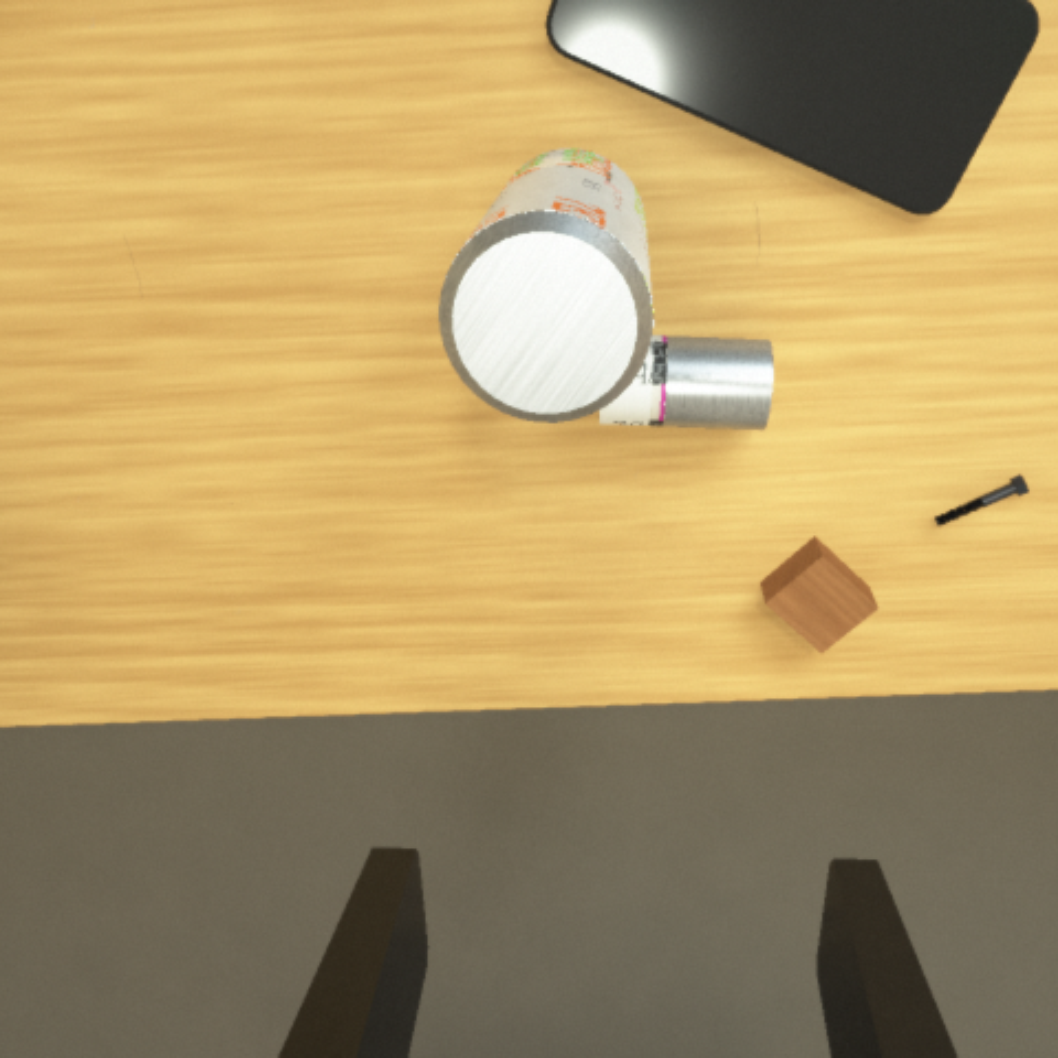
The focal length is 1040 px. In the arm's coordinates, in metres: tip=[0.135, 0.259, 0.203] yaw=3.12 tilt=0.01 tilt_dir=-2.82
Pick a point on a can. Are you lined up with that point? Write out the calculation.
Can: at (552, 292)
Spot straight below the gripper: (626, 277)
Error right in the image ≈ -0.018 m
Error up in the image ≈ 0.027 m
Image right, in the arm's axes = (cos(yaw), sin(yaw)) = (cos(3.12), sin(3.12)) = (-1.000, 0.022)
Image up, in the arm's axes = (-sin(yaw), cos(yaw)) = (-0.022, -1.000)
Move = error right × image right + error up × image up = -0.018 × (-1.000, 0.022) + 0.027 × (-0.022, -1.000) = (0.017, -0.027) m
New position = tip + move = (0.135, 0.259) + (0.017, -0.027) = (0.152, 0.232) m
Distance to move = √(0.017² + (-0.027)²) = 0.032 m
Lined up (within 0.02 m)? 0.032 ≥ 0.02, so no
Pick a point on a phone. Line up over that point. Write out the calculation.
Phone: at (821, 78)
Spot straight below the gripper: (626, 277)
Error right in the image ≈ 0.064 m
Error up in the image ≈ 0.068 m
Image right, in the arm's axes = (cos(yaw), sin(yaw)) = (cos(3.12), sin(3.12)) = (-1.000, 0.022)
Image up, in the arm's axes = (-sin(yaw), cos(yaw)) = (-0.022, -1.000)
Move = error right × image right + error up × image up = 0.064 × (-1.000, 0.022) + 0.068 × (-0.022, -1.000) = (-0.065, -0.067) m
New position = tip + move = (0.135, 0.259) + (-0.065, -0.067) = (0.070, 0.192) m
Distance to move = √((-0.065)² + (-0.067)²) = 0.093 m
Lined up to begin with (within 0.02 m)? 0.093 ≥ 0.02, so no
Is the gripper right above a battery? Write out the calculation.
Battery: at (699, 384)
Spot straight below the gripper: (626, 277)
Error right in the image ≈ 0.027 m
Error up in the image ≈ -0.030 m
Image right, in the arm's axes = (cos(yaw), sin(yaw)) = (cos(3.12), sin(3.12)) = (-1.000, 0.022)
Image up, in the arm's axes = (-sin(yaw), cos(yaw)) = (-0.022, -1.000)
Move = error right × image right + error up × image up = 0.027 × (-1.000, 0.022) + (-0.030) × (-0.022, -1.000) = (-0.026, 0.031) m
New position = tip + move = (0.135, 0.259) + (-0.026, 0.031) = (0.109, 0.290) m
Distance to move = √((-0.026)² + 0.031²) = 0.040 m
Lined up (within 0.02 m)? 0.040 ≥ 0.02, so no
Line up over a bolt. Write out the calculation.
Bolt: at (986, 499)
Spot straight below the gripper: (626, 277)
Error right in the image ≈ 0.145 m
Error up in the image ≈ -0.085 m
Image right, in the arm's axes = (cos(yaw), sin(yaw)) = (cos(3.12), sin(3.12)) = (-1.000, 0.022)
Image up, in the arm's axes = (-sin(yaw), cos(yaw)) = (-0.022, -1.000)
Move = error right × image right + error up × image up = 0.145 × (-1.000, 0.022) + (-0.085) × (-0.022, -1.000) = (-0.143, 0.088) m
New position = tip + move = (0.135, 0.259) + (-0.143, 0.088) = (-0.008, 0.347) m
Distance to move = √((-0.143)² + 0.088²) = 0.168 m
Lined up to begin with (within 0.02 m)? 0.168 ≥ 0.02, so no
